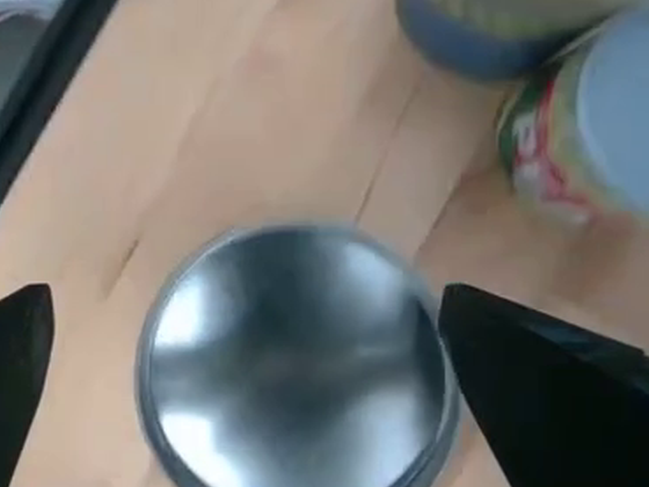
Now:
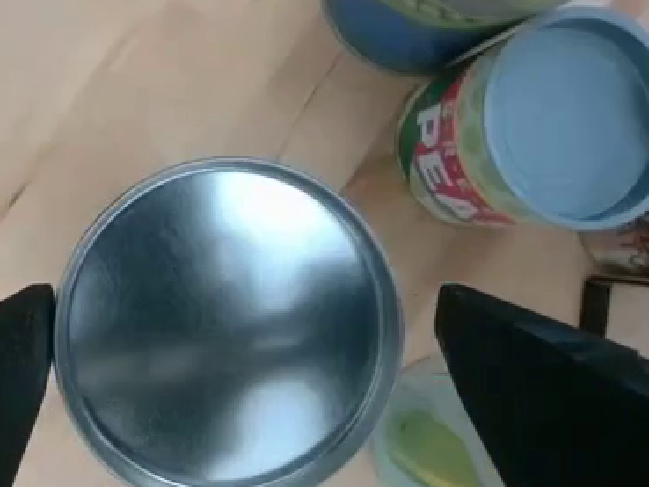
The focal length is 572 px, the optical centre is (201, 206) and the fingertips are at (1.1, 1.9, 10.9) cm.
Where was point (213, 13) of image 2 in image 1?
[295, 50]
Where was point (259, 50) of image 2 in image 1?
[343, 79]
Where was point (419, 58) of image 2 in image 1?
[509, 62]
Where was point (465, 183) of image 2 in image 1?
[572, 191]
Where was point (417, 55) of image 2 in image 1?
[506, 59]
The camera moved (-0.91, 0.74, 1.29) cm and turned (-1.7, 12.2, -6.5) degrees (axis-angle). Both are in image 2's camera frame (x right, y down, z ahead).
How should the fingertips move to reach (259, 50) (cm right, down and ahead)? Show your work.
Same point in image 1: (343, 79)
Lens distortion: small
With the camera's turn undone = (343, 79) rotated by (1.7, -12.2, 6.5) degrees = (233, 75)
Shift in x = 233 − 259 = -26 px
Pixels from centre = 233 − 201 = 32 px
Depth = (focal length × move right − pixels from centre × move ahead) / shift = (572 × (-0.91) − 32 × 1.29) / (-26) = (-520.52 − 41.28) / (-26) = -561.8 / (-26) = 21.6 cm
Right of the camera = (x − centre x) × depth / focal length = (259 − 201) × 21.6 / 572 = 2.2 cm
Down from the camera = (y − centre y) × depth / focal length = (50 − 206) × 21.6 / 572 = -5.9 cm
Offset = (right, down, depth) − fingertips = (2.2, -5.9, 21.6) − (1.1, 1.9, 10.9) = (1.1, -7.8, 10.7) cm
Would closing now pinch that exact spot? no
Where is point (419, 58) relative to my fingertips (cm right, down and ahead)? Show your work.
Same point in image 1: (509, 62)
Lens distortion: small
With the camera's turn undone = (509, 62) rotated by (1.7, -12.2, 6.5) degrees = (381, 84)
Shift in x = 381 − 419 = -38 px
Pixels from centre = 381 − 201 = 180 px
Depth = (focal length × move right − pixels from centre × move ahead) / shift = (572 × (-0.91) − 180 × 1.29) / (-38) = (-520.52 − 232.2) / (-38) = -752.72 / (-38) = 19.8 cm
Right of the camera = (x − centre x) × depth / focal length = (419 − 201) × 19.8 / 572 = 7.5 cm
Down from the camera = (y − centre y) × depth / focal length = (58 − 206) × 19.8 / 572 = -5.1 cm
Offset = (right, down, depth) − fingertips = (7.5, -5.1, 19.8) − (1.1, 1.9, 10.9) = (6.4, -7.0, 8.9) cm
Would closing now pinch that exact spot? no
